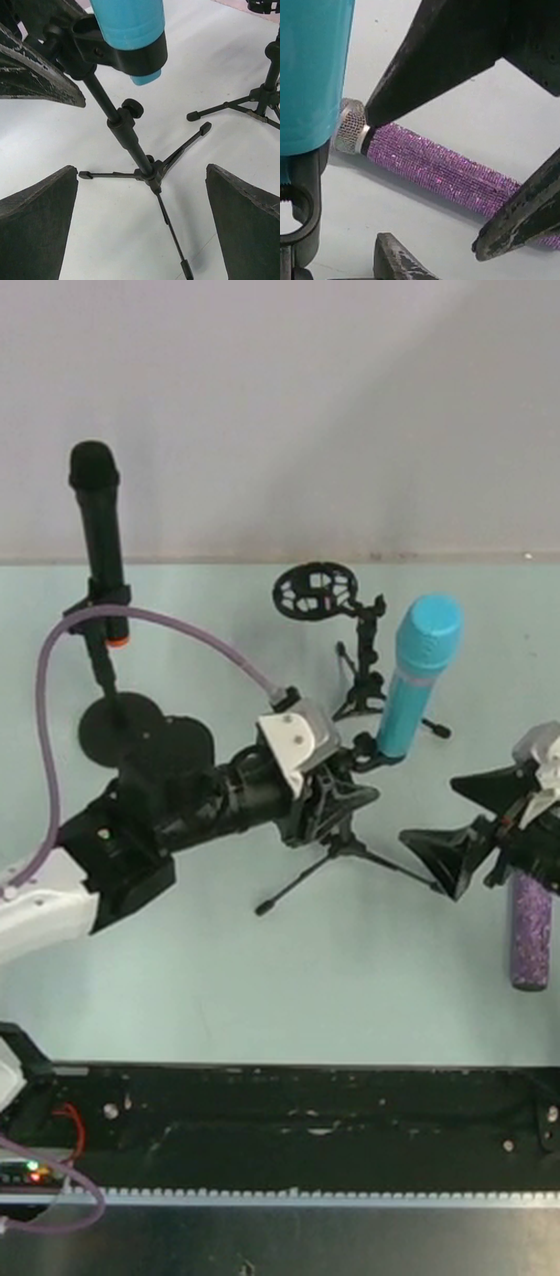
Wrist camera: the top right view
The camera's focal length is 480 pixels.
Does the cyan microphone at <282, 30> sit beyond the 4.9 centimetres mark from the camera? yes
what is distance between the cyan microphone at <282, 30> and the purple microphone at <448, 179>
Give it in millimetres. roughly 327 millimetres
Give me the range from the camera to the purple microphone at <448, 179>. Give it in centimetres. roughly 41.2 centimetres
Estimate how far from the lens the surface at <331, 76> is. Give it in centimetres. roughly 11.2 centimetres
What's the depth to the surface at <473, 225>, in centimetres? roughly 42.2 centimetres
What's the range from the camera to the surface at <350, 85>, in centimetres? roughly 51.4 centimetres
